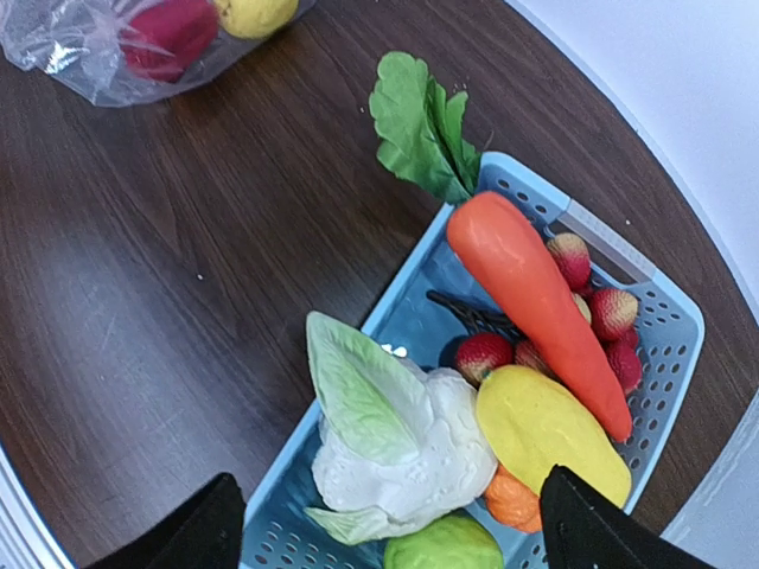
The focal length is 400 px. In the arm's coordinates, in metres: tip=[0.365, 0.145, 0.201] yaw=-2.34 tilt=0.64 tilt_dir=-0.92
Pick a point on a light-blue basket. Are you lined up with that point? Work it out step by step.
Light-blue basket: pixel (282, 539)
Going straight down, the gripper lands at: (369, 438)
Offset right in the picture ≈ -0.054 m
Offset up in the picture ≈ -0.082 m
Picture right, in the arm's axes = (cos(yaw), sin(yaw)) = (cos(-2.34), sin(-2.34)) = (-0.696, -0.718)
Picture up, in the arm's axes = (-sin(yaw), cos(yaw)) = (0.718, -0.696)
Move = offset right × picture right + offset up × picture up = -0.054 × (-0.696, -0.718) + (-0.082) × (0.718, -0.696) = (-0.021, 0.096) m
Goal = tip + move = (0.365, 0.145) + (-0.021, 0.096) = (0.344, 0.241) m
Length of the move = √((-0.021)² + 0.096²) = 0.098 m
Lined up (within 0.02 m)? 0.098 ≥ 0.02, so no
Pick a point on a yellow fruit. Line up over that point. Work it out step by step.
Yellow fruit: pixel (536, 427)
Going straight down, the gripper lands at: (369, 438)
Offset right in the picture ≈ 0.082 m
Offset up in the picture ≈ 0.001 m
Picture right, in the arm's axes = (cos(yaw), sin(yaw)) = (cos(-2.34), sin(-2.34)) = (-0.696, -0.718)
Picture up, in the arm's axes = (-sin(yaw), cos(yaw)) = (0.718, -0.696)
Move = offset right × picture right + offset up × picture up = 0.082 × (-0.696, -0.718) + 0.001 × (0.718, -0.696) = (-0.056, -0.060) m
Goal = tip + move = (0.365, 0.145) + (-0.056, -0.060) = (0.309, 0.085) m
Length of the move = √((-0.056)² + (-0.060)²) = 0.082 m
Lined up to begin with (within 0.02 m)? 0.082 ≥ 0.02, so no
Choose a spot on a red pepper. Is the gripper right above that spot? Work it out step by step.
Red pepper: pixel (167, 36)
Going straight down, the gripper lands at: (369, 438)
Offset right in the picture ≈ -0.168 m
Offset up in the picture ≈ 0.291 m
Picture right, in the arm's axes = (cos(yaw), sin(yaw)) = (cos(-2.34), sin(-2.34)) = (-0.696, -0.718)
Picture up, in the arm's axes = (-sin(yaw), cos(yaw)) = (0.718, -0.696)
Move = offset right × picture right + offset up × picture up = -0.168 × (-0.696, -0.718) + 0.291 × (0.718, -0.696) = (0.326, -0.082) m
Goal = tip + move = (0.365, 0.145) + (0.326, -0.082) = (0.691, 0.063) m
Length of the move = √(0.326² + (-0.082)²) = 0.336 m
Lined up (within 0.02 m)? 0.336 ≥ 0.02, so no
